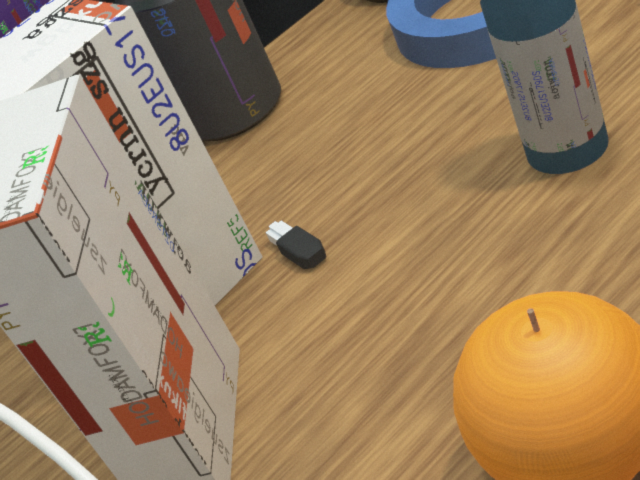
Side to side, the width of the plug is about 17 millimetres.
